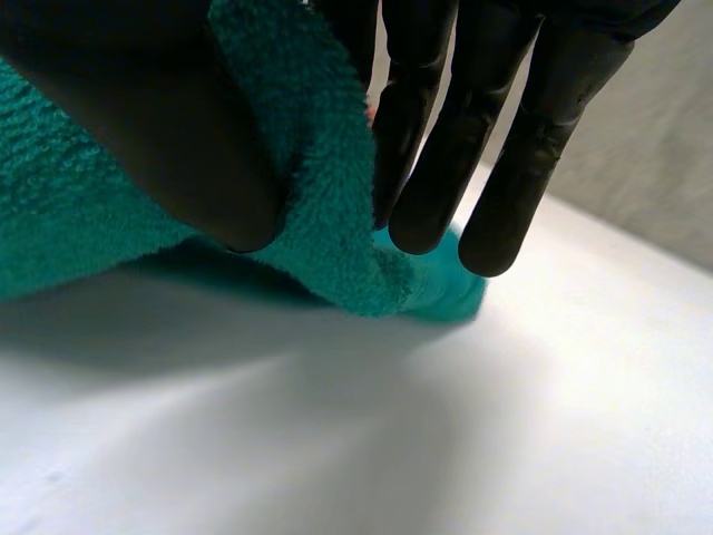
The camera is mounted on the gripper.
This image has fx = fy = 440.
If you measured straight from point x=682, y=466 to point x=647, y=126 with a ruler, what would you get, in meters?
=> 0.463
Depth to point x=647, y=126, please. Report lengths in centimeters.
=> 51.7
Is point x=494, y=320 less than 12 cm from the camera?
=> no
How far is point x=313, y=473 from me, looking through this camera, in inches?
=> 5.4
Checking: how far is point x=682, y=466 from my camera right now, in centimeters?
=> 18.9
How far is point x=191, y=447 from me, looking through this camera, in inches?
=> 5.3
